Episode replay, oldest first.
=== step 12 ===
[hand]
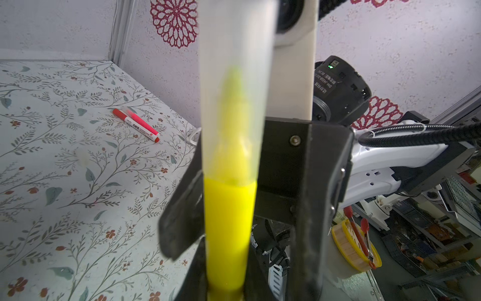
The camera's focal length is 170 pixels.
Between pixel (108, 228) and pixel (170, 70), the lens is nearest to pixel (108, 228).
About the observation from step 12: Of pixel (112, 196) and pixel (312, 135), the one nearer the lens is pixel (312, 135).
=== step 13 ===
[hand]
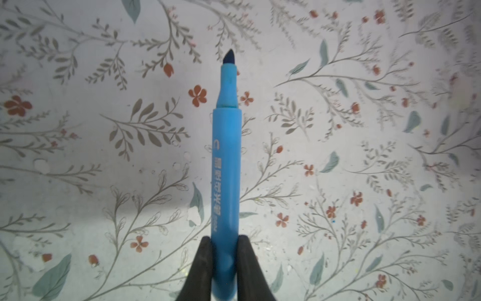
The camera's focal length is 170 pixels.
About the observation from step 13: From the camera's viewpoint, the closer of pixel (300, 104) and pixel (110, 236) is pixel (110, 236).
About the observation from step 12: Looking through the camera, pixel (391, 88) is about 0.501 m away.
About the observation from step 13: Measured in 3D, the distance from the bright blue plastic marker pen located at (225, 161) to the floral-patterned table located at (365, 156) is 0.190 m.
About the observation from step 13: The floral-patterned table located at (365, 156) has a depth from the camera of 0.189 m.
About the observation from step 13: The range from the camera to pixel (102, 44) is 0.133 m.
